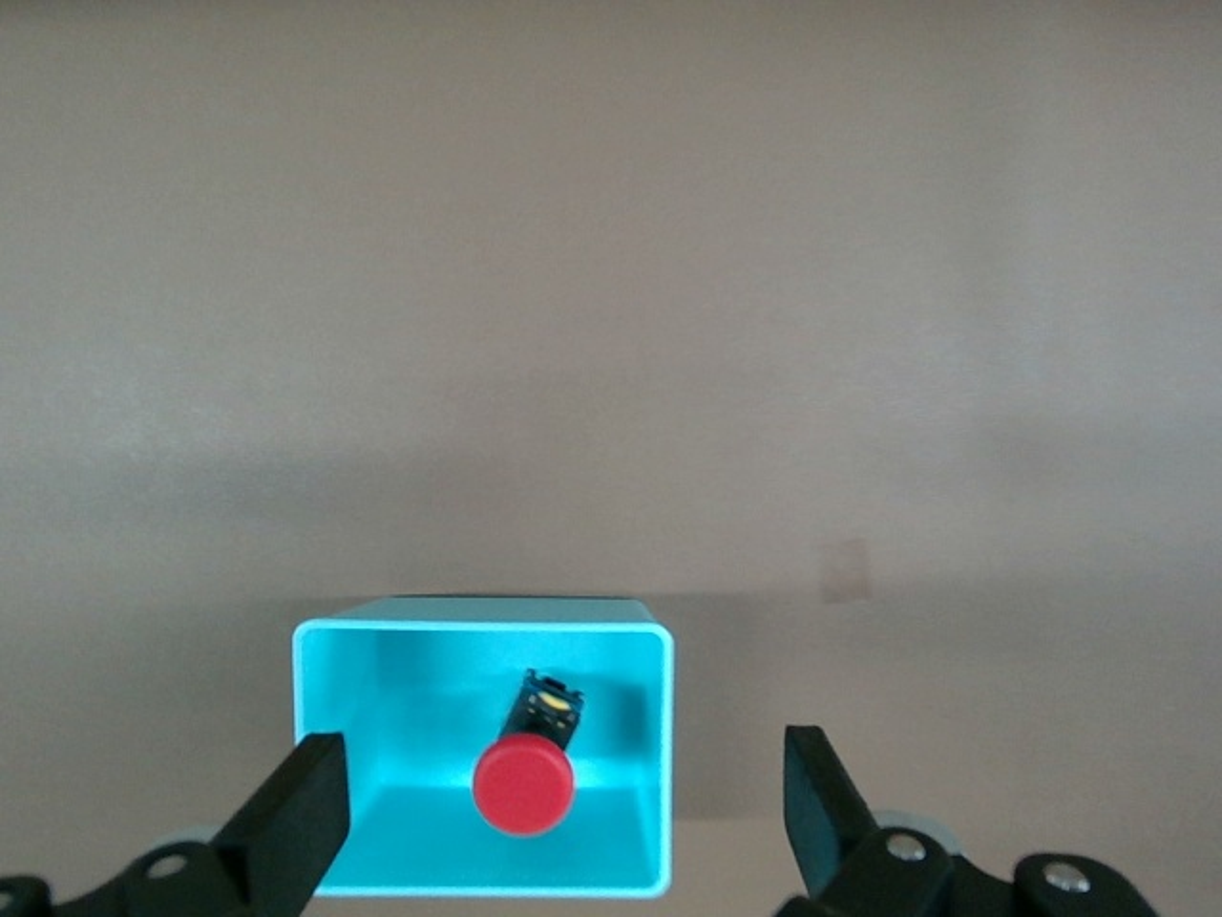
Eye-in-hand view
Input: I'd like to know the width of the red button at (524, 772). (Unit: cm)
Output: 3.6 cm
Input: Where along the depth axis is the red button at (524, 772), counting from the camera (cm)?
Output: 27.0 cm
